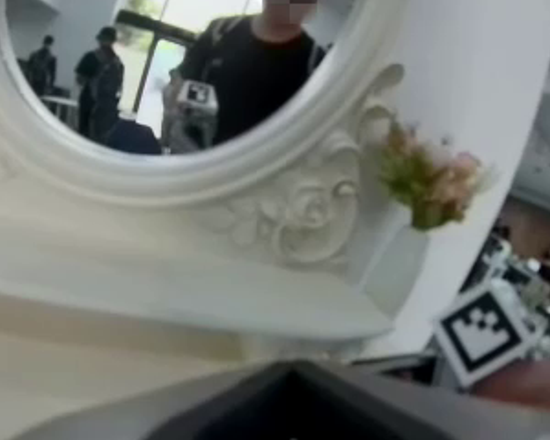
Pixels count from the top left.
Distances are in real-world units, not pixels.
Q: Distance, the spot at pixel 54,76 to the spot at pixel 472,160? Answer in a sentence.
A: I'd say 531mm.
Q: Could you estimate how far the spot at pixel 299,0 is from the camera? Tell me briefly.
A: 284mm from the camera.
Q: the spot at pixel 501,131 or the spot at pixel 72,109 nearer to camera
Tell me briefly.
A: Looks like the spot at pixel 72,109.
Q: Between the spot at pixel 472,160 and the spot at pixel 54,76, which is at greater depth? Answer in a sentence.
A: That would be the spot at pixel 472,160.
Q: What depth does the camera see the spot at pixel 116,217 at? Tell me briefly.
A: Estimated at 298mm.
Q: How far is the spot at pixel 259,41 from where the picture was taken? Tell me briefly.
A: Roughly 295mm.
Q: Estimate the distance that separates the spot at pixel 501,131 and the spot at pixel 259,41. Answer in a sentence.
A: I get 556mm.
